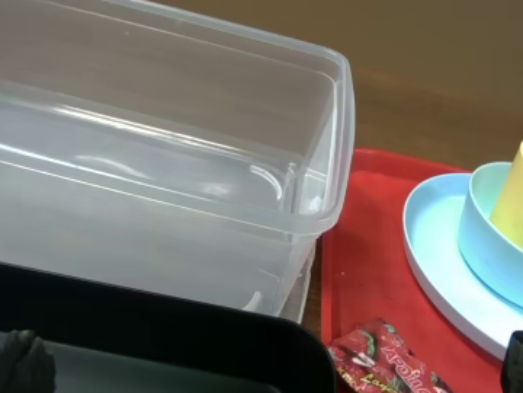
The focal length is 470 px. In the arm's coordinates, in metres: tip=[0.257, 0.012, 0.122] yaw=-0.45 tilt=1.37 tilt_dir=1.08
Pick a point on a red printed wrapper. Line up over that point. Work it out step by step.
Red printed wrapper: pixel (404, 392)
Going straight down, the gripper lands: below the picture
Offset right in the picture: about 0.091 m
Offset up in the picture: about 0.069 m
Picture right, in the arm's axes = (cos(yaw), sin(yaw)) = (cos(-0.45), sin(-0.45)) = (0.900, -0.435)
Picture up, in the arm's axes = (-sin(yaw), cos(yaw)) = (0.435, 0.900)
Move = offset right * picture right + offset up * picture up = 0.091 * (0.900, -0.435) + 0.069 * (0.435, 0.900) = (0.112, 0.023) m
New position = tip + move = (0.257, 0.012) + (0.112, 0.023) = (0.369, 0.035) m
Length of the move = sqrt(0.112^2 + 0.023^2) = 0.114 m
Already lined up (within 0.02 m)? 0.114 >= 0.02, so no
